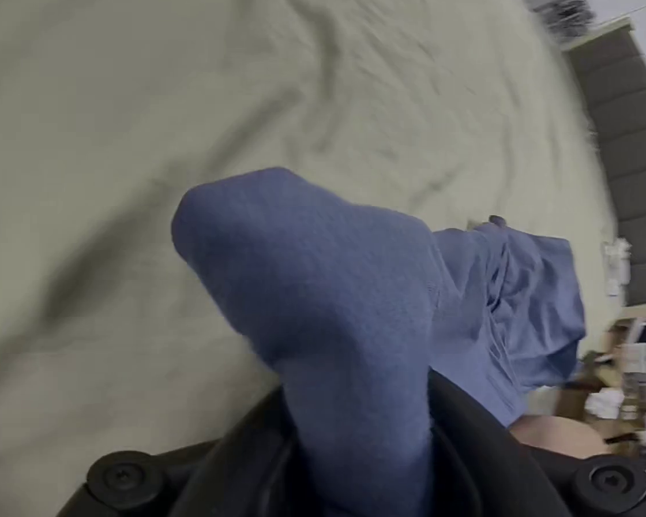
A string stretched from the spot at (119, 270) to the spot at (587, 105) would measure 1507mm.
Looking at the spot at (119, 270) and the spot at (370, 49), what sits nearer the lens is the spot at (119, 270).
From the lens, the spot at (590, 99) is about 896mm away.
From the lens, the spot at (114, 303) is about 120mm away.
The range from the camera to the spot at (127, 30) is 122mm.
